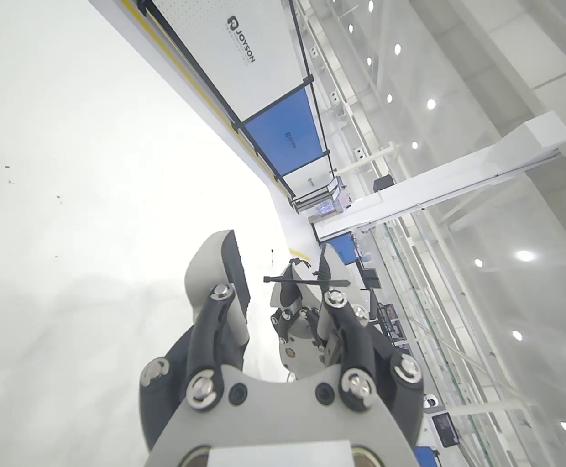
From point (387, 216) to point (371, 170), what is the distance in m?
1.536

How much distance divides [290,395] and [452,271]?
497.6 cm

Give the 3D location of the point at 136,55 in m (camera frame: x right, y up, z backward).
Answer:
(-0.214, 0.259, -0.299)

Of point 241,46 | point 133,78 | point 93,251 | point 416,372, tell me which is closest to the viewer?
point 416,372

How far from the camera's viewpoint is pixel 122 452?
13.7 centimetres

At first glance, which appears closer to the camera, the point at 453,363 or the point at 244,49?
the point at 244,49

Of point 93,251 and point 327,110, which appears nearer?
point 93,251

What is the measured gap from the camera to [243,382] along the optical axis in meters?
0.062

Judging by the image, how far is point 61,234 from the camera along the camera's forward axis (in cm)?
14.9

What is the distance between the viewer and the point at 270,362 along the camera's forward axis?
35.7cm

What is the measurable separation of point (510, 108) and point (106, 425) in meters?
4.007

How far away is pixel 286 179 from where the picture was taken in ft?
9.029

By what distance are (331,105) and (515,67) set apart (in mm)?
2612

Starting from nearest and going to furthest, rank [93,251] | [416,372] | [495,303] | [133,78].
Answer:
[416,372] → [93,251] → [133,78] → [495,303]

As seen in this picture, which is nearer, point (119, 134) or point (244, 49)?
point (119, 134)

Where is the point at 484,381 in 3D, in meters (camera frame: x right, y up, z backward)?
(3.665, -2.715, -3.704)

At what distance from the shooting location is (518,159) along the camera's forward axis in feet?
7.275

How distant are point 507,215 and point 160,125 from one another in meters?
4.081

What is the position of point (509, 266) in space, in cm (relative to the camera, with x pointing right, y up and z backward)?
(324.7, -47.5, -296.5)

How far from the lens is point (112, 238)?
182 millimetres

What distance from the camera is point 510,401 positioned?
3.318 metres

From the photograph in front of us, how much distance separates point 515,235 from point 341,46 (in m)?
4.565

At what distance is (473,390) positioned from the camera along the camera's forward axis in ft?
12.358
